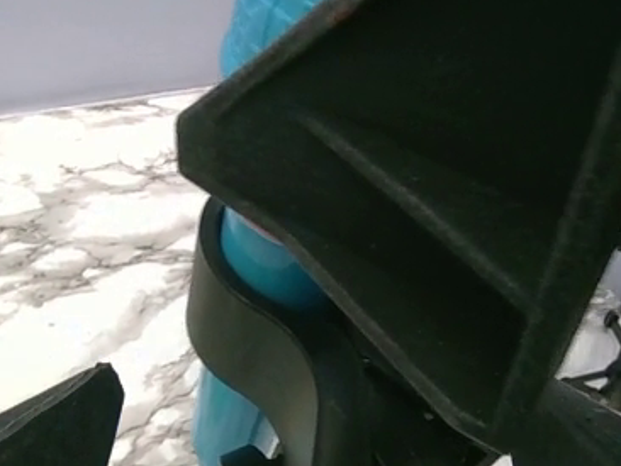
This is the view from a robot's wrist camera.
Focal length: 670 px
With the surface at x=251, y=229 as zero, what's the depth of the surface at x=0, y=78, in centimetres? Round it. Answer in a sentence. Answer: Relative to the surface at x=251, y=229, the surface at x=0, y=78 is further back by 50 cm.
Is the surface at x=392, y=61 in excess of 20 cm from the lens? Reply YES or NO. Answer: NO
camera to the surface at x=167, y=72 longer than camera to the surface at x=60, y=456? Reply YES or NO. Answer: YES
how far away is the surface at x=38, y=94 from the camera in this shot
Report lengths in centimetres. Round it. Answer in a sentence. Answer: From the look of it, the surface at x=38, y=94 is 68 cm from the camera.
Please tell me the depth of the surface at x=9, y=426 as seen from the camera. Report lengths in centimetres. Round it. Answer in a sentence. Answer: The surface at x=9, y=426 appears at a camera distance of 11 cm.
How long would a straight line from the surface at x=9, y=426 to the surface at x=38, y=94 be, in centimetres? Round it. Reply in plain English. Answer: Straight-line distance, the surface at x=9, y=426 to the surface at x=38, y=94: 64 cm.
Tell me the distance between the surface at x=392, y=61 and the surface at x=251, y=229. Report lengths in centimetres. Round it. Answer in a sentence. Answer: The straight-line distance between the surface at x=392, y=61 and the surface at x=251, y=229 is 7 cm.
